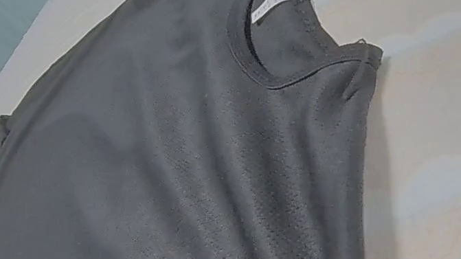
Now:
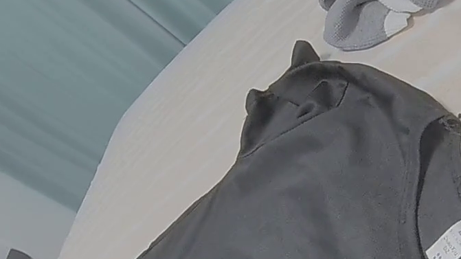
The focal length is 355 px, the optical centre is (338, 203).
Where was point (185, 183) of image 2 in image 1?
[95, 18]
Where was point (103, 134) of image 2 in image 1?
[35, 11]
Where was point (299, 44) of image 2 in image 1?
out of view
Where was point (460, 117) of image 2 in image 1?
out of view
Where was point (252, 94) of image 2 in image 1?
out of view
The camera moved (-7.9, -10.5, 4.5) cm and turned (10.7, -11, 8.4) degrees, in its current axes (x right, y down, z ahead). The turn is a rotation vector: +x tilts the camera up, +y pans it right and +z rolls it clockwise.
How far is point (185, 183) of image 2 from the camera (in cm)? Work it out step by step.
Same point in image 1: (95, 18)
Lens distortion: too large to triangulate
Estimated depth ≈ 47.8 cm
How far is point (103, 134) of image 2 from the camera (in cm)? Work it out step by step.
Same point in image 1: (35, 11)
Lens distortion: too large to triangulate
Estimated depth ≈ 183.2 cm
